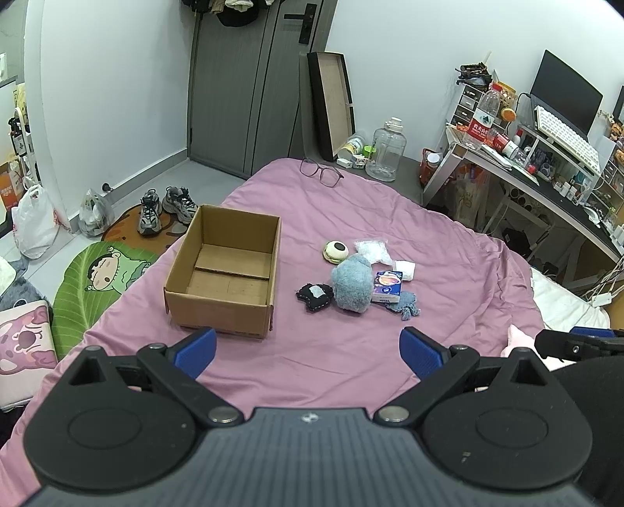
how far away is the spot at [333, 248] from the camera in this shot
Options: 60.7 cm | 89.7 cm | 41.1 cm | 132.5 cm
60.7 cm

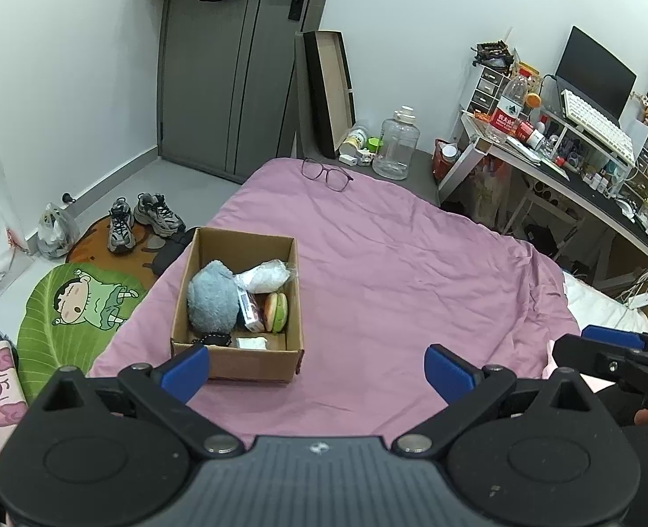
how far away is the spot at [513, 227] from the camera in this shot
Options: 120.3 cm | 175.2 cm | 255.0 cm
120.3 cm

